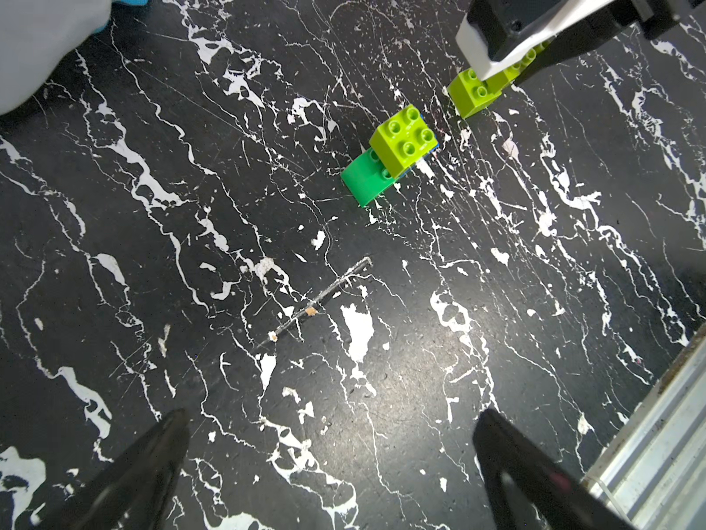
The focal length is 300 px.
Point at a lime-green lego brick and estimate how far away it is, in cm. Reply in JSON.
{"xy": [403, 140], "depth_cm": 19.5}
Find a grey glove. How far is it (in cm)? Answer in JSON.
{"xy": [1, 41], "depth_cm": 18.6}
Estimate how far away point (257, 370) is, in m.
0.218
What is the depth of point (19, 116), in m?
0.207
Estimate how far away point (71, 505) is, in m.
0.060
